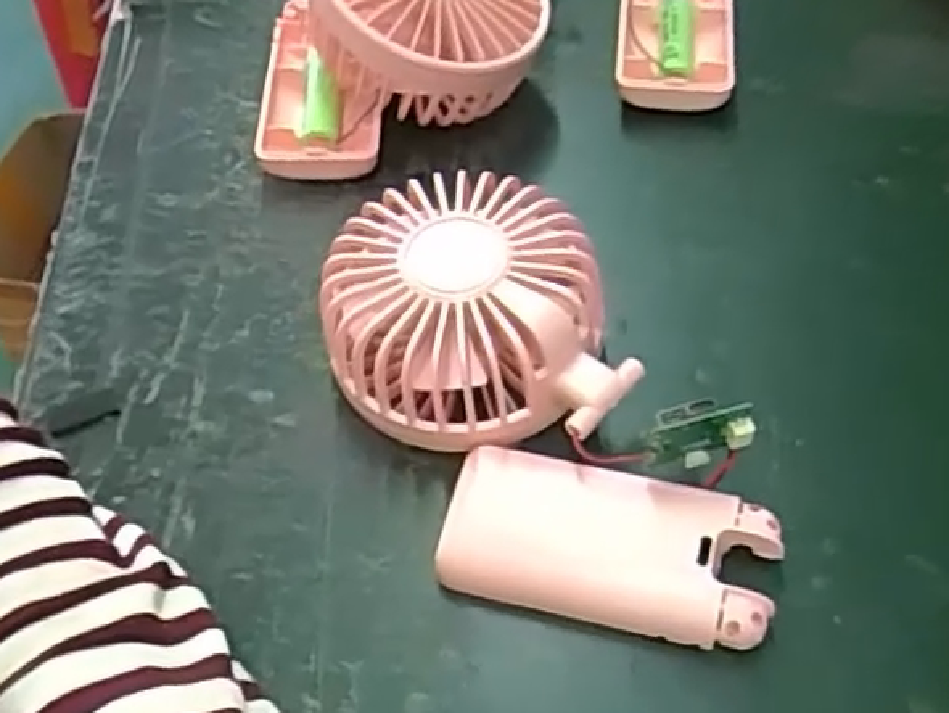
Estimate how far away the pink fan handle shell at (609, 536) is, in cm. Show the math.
Opposite edges: (440, 534), (774, 604)
Physical span: about 9.9 cm
Apparent span = sqrt((774 - 440)^2 + (604 - 534)^2) = 341 px
Focal length: about 1050 px
Distance = focal length * physical span / apparent span = 1050 * 9.9 / 341 = 30.5 cm
